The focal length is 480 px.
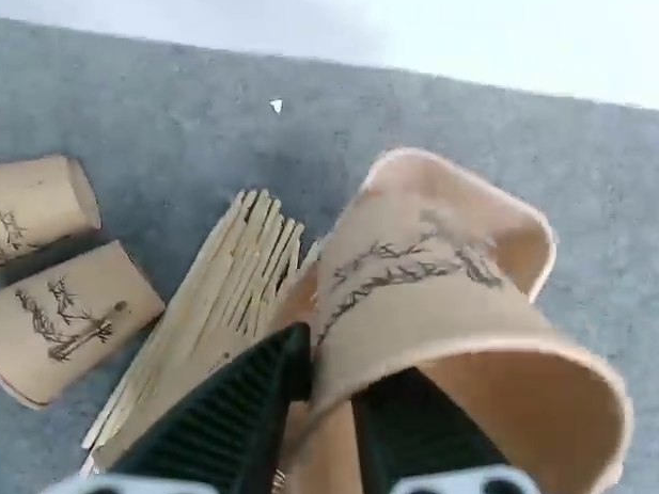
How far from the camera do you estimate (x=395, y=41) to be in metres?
0.365

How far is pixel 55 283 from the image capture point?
275mm

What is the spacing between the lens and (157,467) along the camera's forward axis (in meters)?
0.081

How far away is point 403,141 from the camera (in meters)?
0.365

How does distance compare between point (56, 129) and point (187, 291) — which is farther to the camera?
point (56, 129)

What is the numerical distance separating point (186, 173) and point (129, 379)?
0.149 m

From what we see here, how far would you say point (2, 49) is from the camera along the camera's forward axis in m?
0.409

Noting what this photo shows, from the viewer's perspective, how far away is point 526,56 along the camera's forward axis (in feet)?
1.152

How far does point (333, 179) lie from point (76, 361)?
201 millimetres

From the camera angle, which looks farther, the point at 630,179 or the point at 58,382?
the point at 630,179

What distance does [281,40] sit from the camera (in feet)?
1.267

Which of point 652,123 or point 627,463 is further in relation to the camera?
point 652,123

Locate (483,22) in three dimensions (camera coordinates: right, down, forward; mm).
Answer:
(108, -157, 334)

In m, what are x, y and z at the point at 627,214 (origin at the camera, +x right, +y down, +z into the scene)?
(0.213, -0.023, 0.339)

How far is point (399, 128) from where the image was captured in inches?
14.54

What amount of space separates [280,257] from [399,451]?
25.4cm

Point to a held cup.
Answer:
(441, 297)

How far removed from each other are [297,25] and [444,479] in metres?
0.361
